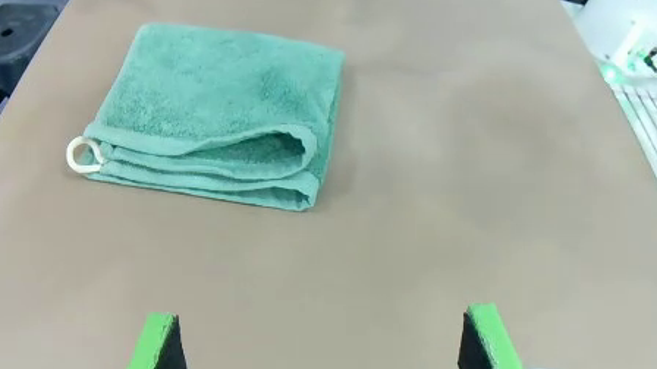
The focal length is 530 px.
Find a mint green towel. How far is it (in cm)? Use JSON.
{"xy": [216, 113], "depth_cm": 40.6}
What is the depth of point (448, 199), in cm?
39.5
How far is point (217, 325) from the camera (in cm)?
31.1
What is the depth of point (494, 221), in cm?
38.7
